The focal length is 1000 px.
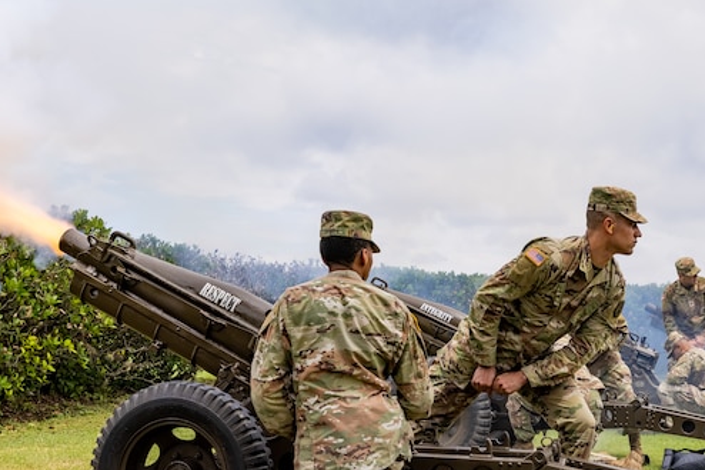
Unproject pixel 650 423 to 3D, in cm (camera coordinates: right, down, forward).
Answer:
(272, 172, 892)

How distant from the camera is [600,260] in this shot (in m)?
5.93

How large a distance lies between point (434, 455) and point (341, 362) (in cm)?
109

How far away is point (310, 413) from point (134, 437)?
45.3 inches

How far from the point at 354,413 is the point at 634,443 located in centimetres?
534

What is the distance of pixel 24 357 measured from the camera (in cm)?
1155

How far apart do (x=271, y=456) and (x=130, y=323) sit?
5.23ft

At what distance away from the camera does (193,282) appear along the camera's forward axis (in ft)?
21.1

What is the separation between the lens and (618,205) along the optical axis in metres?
5.77

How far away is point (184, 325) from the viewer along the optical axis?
630 cm

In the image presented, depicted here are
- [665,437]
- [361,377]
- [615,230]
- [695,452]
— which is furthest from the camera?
[665,437]

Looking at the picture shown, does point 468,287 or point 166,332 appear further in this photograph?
point 468,287

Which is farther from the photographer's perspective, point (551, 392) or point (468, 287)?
point (468, 287)

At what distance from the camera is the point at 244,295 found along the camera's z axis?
6.30 m

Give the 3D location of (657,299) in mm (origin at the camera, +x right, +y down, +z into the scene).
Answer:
(8054, 1691, 25940)

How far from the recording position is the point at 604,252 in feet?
19.3

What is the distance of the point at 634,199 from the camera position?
5800mm

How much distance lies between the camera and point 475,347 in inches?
241

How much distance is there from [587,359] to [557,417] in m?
0.41

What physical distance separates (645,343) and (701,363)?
1342 mm

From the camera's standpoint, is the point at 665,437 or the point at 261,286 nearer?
the point at 665,437

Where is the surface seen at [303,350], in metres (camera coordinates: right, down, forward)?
(-0.23, 0.54, 4.63)

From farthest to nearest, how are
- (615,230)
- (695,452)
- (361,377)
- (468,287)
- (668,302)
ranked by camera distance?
(468,287) → (668,302) → (695,452) → (615,230) → (361,377)
